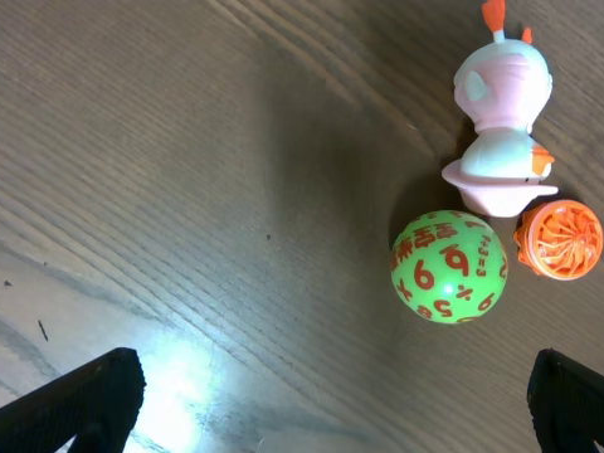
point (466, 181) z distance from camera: 24 cm
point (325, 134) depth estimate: 27 cm
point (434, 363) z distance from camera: 27 cm
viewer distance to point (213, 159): 26 cm
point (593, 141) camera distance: 28 cm
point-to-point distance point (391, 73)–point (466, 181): 9 cm
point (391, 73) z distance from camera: 27 cm
